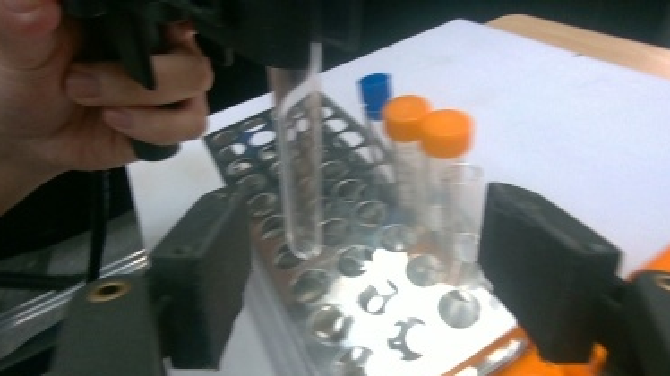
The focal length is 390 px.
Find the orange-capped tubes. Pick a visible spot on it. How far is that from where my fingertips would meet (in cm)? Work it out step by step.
Where the fingertips would meet: at (368, 237), depth ≈ 11.2 cm
Orange-capped tubes: at (425, 135), depth ≈ 15.6 cm
Forward = object depth − fingertip depth = 15.6 − 11.2 = 4.4 cm
Right of the fingertips ≈ 2.6 cm
Down from the fingertips ≈ -3.8 cm
Distance = √(forward² + right² + down²) = √(4.4² + 2.6² + (-3.8)²) = 6.4 cm
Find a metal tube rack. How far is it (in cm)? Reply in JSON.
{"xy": [362, 296], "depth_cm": 16.7}
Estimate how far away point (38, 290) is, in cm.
119.8
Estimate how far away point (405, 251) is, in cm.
18.1
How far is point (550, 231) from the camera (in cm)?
7.6
